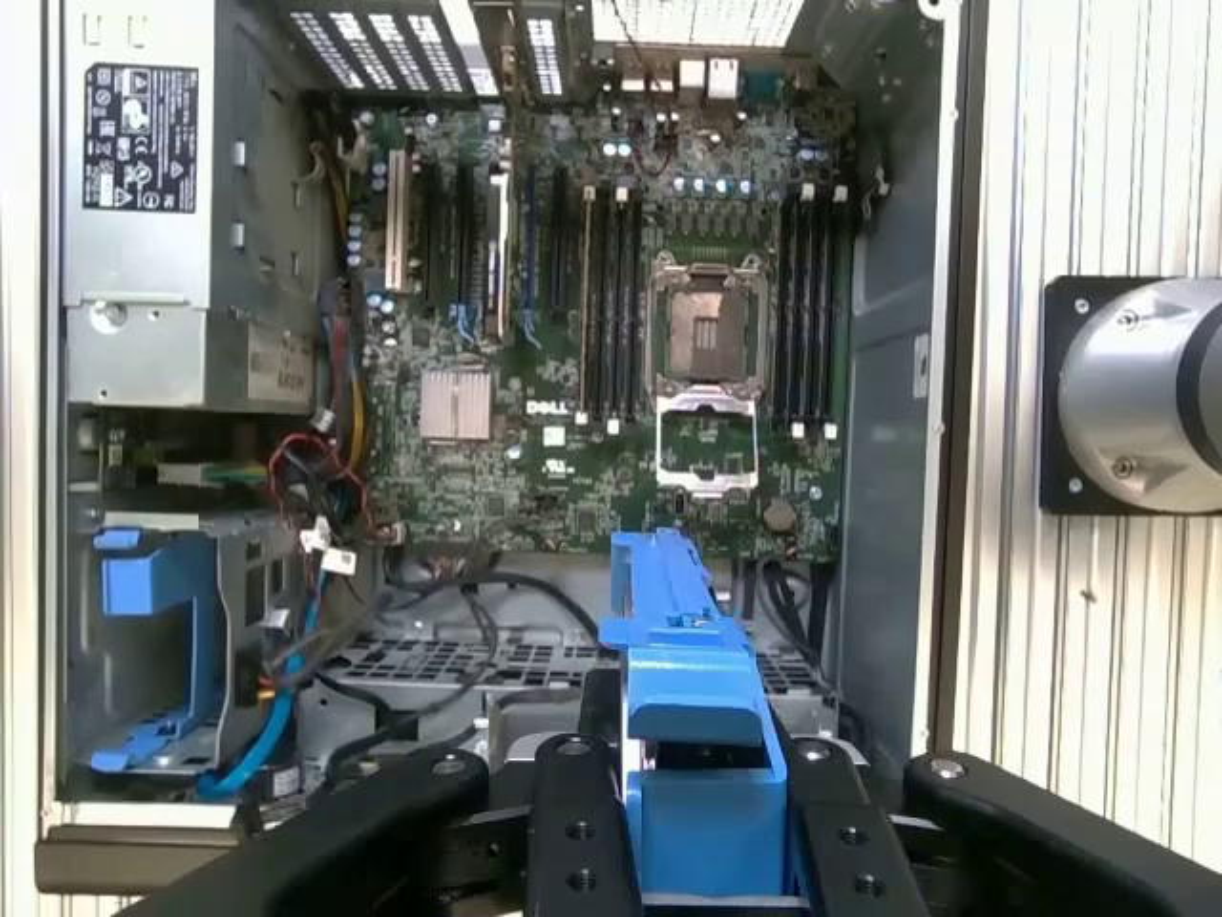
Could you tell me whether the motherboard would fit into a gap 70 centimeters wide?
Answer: Yes
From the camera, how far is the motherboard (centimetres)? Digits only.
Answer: 48.6
